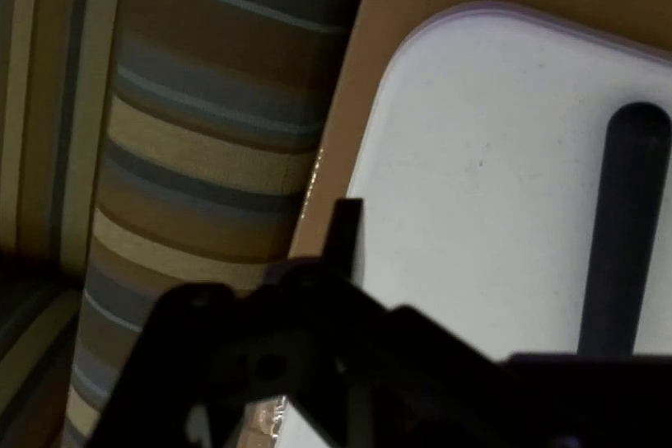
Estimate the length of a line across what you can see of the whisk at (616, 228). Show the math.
Actual size: about 2.4 cm
Edges: (593, 225), (655, 235)
Size in pixels = sqrt((655 - 593)^2 + (235 - 225)^2) = 63 px
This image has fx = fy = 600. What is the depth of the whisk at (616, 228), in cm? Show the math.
Depth = focal length * actual size / size in pixels = 600 * 2.4 / 63 = 22.9 cm
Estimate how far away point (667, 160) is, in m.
0.233
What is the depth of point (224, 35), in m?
0.320
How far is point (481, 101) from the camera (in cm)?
25.1
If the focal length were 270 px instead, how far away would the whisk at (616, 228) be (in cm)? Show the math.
Depth = focal length * actual size / size in pixels = 270 * 2.4 / 63 = 10.3 cm
